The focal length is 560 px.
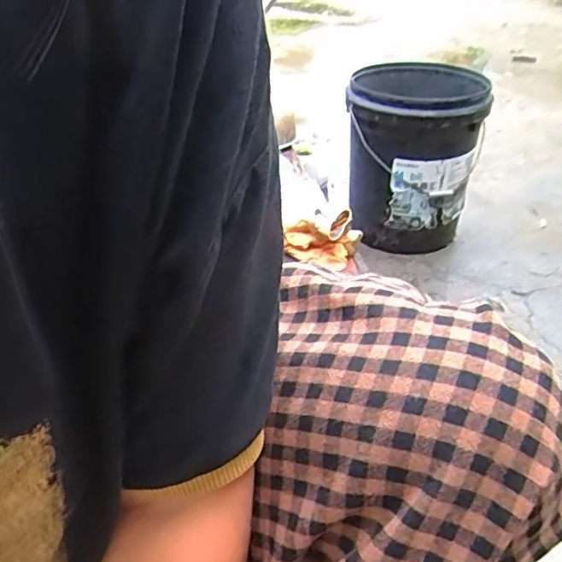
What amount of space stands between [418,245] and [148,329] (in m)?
1.21

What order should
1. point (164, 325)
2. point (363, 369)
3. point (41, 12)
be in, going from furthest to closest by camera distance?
point (363, 369) > point (164, 325) > point (41, 12)

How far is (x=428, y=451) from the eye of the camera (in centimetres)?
24.1

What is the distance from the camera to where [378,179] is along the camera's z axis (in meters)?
1.29

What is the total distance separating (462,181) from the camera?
133.6 cm

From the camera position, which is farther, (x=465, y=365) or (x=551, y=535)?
(x=551, y=535)

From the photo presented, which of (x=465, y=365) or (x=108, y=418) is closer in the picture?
(x=108, y=418)

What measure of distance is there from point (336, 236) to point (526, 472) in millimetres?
527

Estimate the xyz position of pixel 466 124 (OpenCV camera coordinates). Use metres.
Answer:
(0.396, -0.334, 1.195)

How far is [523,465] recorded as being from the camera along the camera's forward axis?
0.774 ft

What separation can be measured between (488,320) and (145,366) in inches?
6.32

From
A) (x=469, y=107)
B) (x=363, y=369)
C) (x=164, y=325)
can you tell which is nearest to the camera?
(x=164, y=325)

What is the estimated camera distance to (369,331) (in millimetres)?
284

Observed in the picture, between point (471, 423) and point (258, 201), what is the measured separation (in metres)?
0.13

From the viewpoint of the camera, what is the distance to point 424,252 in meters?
1.36

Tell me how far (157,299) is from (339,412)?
0.382 ft

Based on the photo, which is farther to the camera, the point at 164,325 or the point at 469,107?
the point at 469,107

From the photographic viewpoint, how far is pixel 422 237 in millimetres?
1338

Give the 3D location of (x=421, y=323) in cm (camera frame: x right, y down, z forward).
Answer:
(6.7, 2.0, 26.9)

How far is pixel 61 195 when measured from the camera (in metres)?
0.17

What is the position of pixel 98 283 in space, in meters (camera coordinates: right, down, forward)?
(-0.060, 0.001, 0.183)

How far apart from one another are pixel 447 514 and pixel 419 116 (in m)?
1.06

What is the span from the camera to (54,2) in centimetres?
15.2
